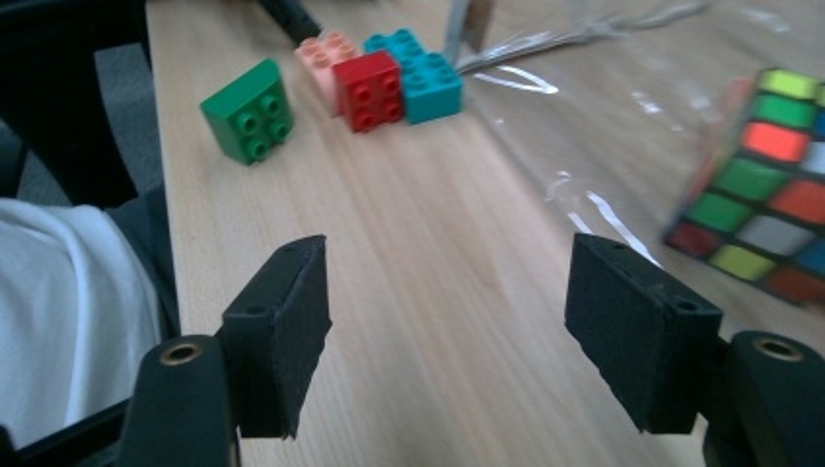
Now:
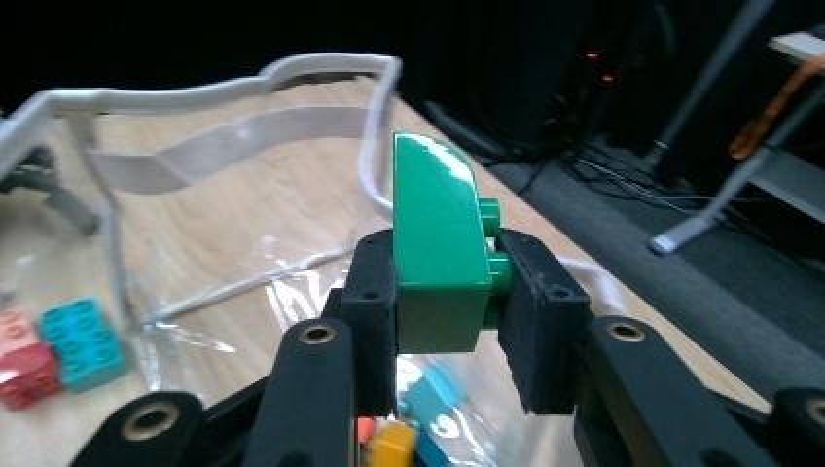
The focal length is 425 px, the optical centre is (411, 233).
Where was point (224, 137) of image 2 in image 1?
out of view
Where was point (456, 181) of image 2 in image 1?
out of view
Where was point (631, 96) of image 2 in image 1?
out of view
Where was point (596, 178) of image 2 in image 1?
out of view
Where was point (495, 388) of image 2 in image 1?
out of view
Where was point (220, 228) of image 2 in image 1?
out of view
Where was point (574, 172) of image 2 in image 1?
out of view
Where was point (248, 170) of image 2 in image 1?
out of view
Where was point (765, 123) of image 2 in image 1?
out of view
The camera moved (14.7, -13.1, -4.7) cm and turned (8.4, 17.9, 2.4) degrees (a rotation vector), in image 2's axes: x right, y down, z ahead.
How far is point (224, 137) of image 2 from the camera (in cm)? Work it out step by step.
In image 1: out of view, so can't triangulate
Estimated depth ≈ 24.6 cm
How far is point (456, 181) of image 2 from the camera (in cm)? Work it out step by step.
In image 1: out of view, so can't triangulate
Estimated depth ≈ 10.2 cm
